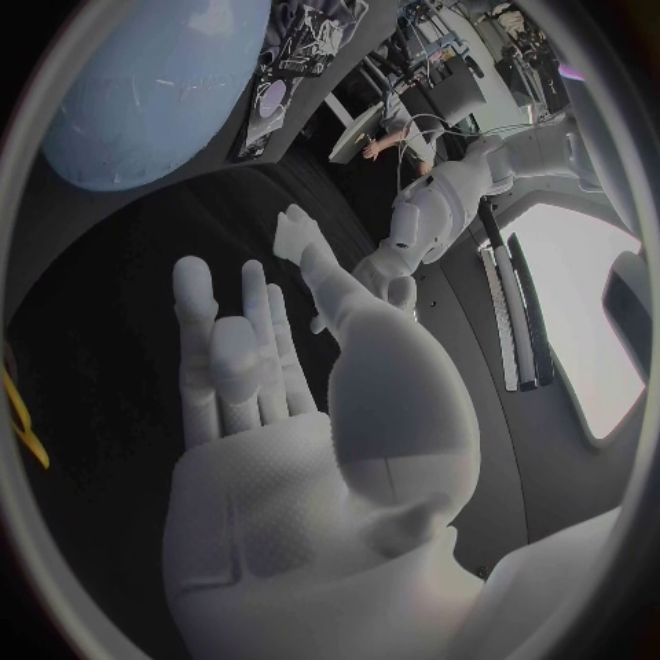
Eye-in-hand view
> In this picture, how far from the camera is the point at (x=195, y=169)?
0.28 meters.
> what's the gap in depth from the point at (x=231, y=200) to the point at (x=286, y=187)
0.46 meters.
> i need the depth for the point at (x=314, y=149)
2.16 meters.
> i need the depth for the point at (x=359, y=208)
2.56 meters.
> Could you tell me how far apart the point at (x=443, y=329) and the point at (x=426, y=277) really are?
0.90 meters.
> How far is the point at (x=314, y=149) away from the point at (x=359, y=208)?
0.98 meters.
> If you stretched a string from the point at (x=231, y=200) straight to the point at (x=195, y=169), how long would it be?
0.56 meters.
